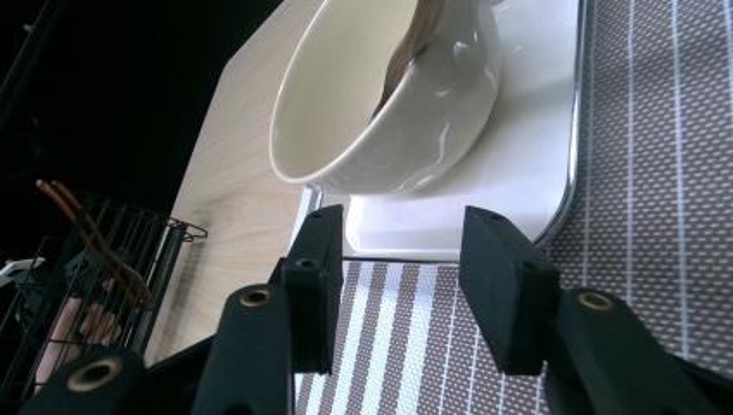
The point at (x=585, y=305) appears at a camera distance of 6.5 cm.
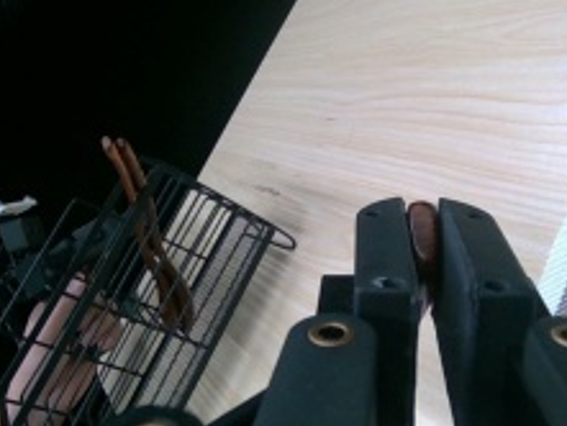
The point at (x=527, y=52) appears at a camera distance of 34.4 cm.
